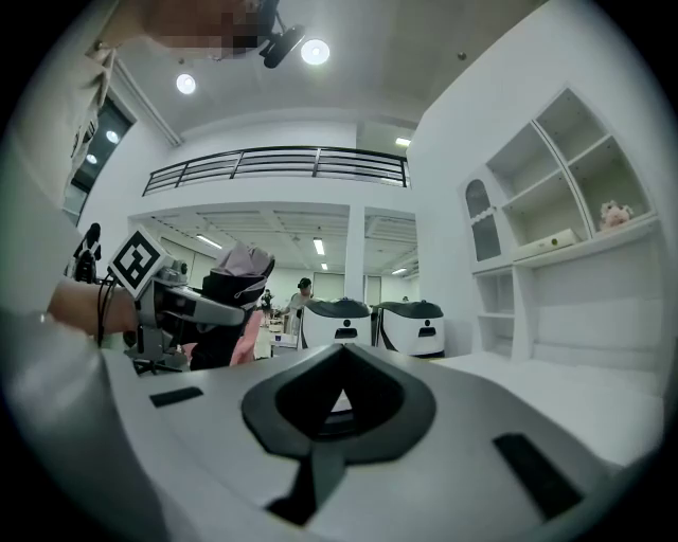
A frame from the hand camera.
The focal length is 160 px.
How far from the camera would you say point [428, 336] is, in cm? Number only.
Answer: 113
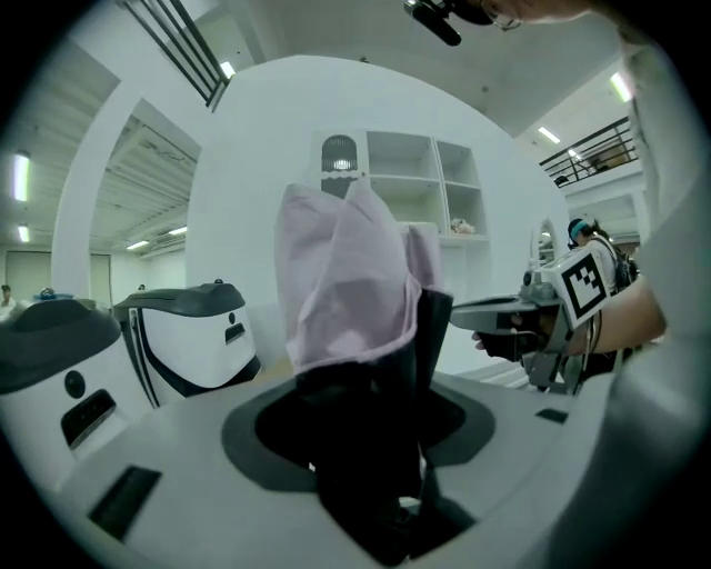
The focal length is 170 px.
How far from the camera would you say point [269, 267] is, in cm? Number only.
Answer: 101
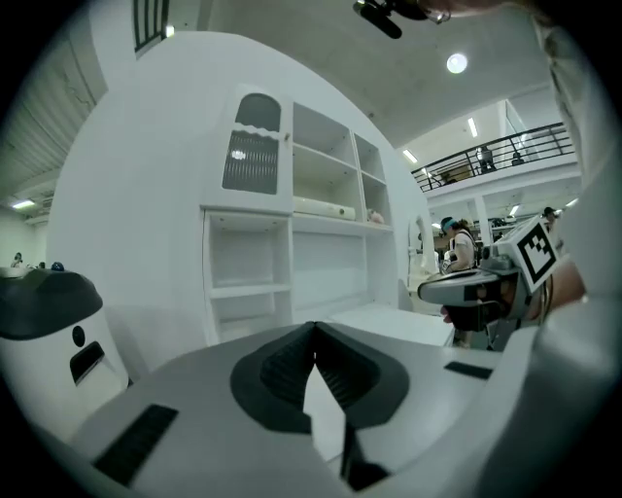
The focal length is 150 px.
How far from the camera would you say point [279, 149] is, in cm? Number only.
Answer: 49
